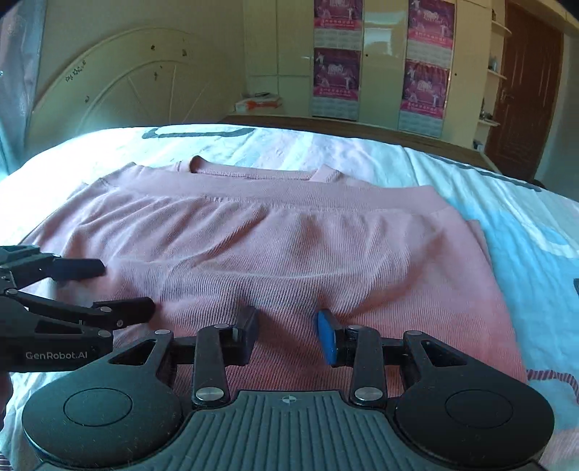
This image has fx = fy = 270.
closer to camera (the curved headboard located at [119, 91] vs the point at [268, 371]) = The point at [268, 371]
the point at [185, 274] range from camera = 7.0 inches
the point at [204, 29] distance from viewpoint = 50.9 inches
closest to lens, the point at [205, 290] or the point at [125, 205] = The point at [205, 290]
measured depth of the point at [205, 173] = 13.0 inches
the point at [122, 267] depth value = 7.6 inches
